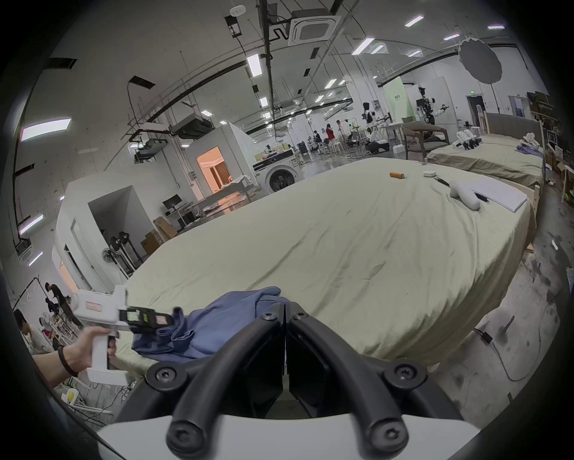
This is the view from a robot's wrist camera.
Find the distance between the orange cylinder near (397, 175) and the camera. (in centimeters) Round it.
Around 59cm.
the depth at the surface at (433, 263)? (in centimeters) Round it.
Around 22cm.
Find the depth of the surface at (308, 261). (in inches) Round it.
Around 15in.
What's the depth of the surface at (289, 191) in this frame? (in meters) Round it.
Around 1.06m.
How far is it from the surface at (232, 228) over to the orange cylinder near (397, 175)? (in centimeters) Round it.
Around 81cm.
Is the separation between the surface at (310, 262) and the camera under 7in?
Nope.
